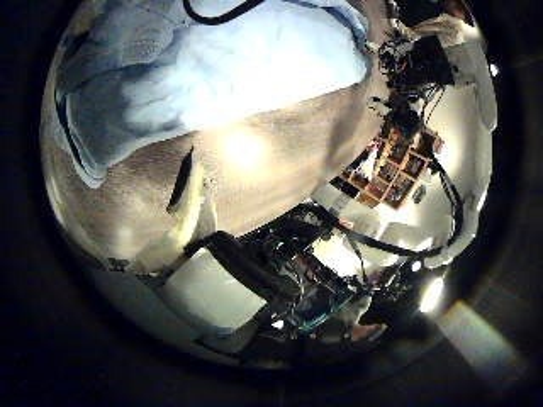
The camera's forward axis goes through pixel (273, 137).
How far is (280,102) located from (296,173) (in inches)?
5.81

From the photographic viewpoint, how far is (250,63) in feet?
0.352

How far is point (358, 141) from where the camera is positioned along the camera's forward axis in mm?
427

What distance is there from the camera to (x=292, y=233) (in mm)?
434

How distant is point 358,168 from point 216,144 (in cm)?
180.9

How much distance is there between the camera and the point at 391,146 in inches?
63.00

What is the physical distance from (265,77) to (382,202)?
9.311 ft

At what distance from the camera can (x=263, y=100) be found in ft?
0.425

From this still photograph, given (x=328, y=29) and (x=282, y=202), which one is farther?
(x=282, y=202)

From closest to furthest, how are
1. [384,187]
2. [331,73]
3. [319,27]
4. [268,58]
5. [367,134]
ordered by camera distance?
[268,58] < [319,27] < [331,73] < [367,134] < [384,187]

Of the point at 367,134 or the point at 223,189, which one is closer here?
the point at 223,189

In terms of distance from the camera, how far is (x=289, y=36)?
0.385 ft

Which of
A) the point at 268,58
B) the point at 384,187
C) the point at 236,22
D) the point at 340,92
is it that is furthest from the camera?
the point at 384,187

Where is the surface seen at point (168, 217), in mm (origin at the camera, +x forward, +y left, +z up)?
(114, 132, -102)

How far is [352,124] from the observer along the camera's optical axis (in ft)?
1.058

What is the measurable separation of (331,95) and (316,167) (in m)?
0.156

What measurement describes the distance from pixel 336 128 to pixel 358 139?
0.764 ft

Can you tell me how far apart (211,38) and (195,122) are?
71 millimetres

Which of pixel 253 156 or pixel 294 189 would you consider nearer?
pixel 253 156

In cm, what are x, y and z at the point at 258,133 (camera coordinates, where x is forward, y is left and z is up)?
(15.2, 1.8, 0.5)

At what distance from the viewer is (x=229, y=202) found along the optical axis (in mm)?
166

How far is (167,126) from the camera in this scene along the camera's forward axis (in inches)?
3.18

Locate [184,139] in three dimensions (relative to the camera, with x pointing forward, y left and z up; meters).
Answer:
(0.104, 0.083, -0.002)
